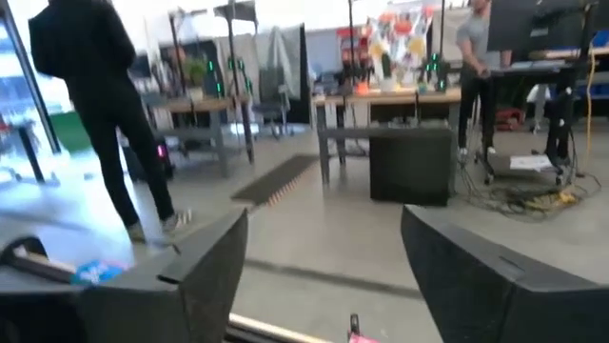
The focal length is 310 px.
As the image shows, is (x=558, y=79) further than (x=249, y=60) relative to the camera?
No

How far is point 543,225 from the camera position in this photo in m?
1.968

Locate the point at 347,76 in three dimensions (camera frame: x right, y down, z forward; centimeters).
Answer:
(46.8, -95.0, 316.2)

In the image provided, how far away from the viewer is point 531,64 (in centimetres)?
258.8

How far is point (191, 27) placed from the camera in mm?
3622

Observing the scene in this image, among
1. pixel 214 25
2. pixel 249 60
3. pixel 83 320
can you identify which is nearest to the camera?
pixel 83 320

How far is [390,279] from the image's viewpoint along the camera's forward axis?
1.624 meters

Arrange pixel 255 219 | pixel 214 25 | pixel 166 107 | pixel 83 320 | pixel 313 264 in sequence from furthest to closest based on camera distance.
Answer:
pixel 214 25, pixel 166 107, pixel 255 219, pixel 313 264, pixel 83 320

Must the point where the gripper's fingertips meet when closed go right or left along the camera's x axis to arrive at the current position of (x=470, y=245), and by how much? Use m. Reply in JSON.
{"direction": "right", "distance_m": 0.031}

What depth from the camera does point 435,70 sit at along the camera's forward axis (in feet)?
9.316

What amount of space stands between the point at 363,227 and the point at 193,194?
163.2 cm

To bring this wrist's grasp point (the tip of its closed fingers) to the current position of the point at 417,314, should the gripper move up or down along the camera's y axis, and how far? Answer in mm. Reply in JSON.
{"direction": "down", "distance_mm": 641}

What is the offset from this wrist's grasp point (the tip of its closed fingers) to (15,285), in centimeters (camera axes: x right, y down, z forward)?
(-46.0, 16.3, 37.3)

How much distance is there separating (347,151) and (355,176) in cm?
41.2

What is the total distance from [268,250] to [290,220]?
38.1cm

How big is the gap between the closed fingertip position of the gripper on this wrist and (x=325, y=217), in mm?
2212

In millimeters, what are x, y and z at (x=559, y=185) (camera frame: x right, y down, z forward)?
(2062, 125, 2453)

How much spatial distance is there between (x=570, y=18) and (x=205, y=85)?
3344 mm

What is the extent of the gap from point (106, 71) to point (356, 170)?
7.310ft

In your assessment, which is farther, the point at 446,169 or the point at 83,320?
the point at 446,169

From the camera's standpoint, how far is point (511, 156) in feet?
9.216

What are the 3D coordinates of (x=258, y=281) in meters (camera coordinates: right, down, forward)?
(-0.239, 0.611, 1.691)

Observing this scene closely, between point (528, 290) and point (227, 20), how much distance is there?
3.916m

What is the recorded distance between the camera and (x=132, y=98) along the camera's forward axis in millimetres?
2025

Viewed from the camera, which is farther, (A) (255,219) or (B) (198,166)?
(B) (198,166)

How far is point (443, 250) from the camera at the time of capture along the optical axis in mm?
82

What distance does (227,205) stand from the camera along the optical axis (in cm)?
261.0
